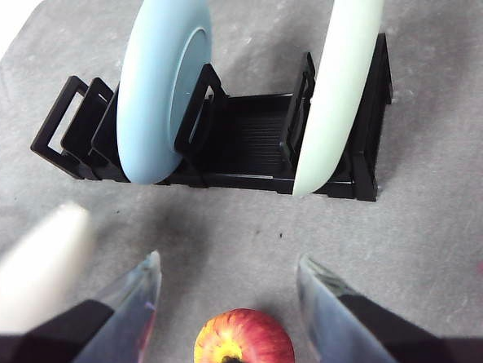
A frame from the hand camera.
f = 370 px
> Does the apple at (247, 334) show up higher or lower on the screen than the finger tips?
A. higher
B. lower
B
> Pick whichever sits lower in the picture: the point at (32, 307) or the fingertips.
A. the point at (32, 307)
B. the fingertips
A
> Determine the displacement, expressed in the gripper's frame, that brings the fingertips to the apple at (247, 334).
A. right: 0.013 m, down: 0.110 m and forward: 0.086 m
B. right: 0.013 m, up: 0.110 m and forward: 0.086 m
A
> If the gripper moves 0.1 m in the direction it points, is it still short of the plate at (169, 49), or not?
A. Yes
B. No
A
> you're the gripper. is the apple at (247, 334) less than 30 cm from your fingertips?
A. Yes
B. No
A
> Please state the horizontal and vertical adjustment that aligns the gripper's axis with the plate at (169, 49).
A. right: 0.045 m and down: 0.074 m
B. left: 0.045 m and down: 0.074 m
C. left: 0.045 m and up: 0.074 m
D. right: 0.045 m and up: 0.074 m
C
